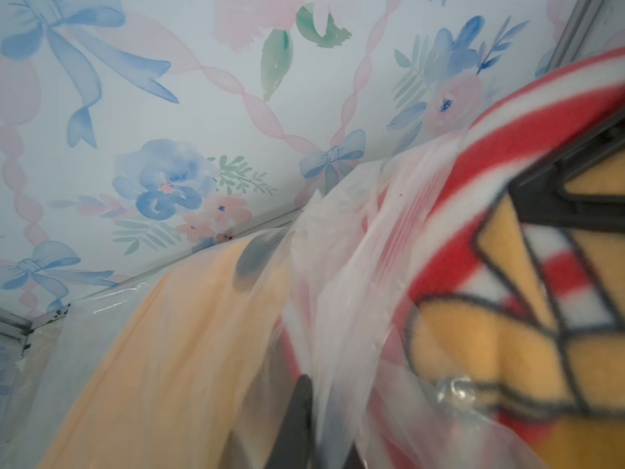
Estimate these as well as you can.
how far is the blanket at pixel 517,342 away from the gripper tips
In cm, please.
Close to 9.6 centimeters.
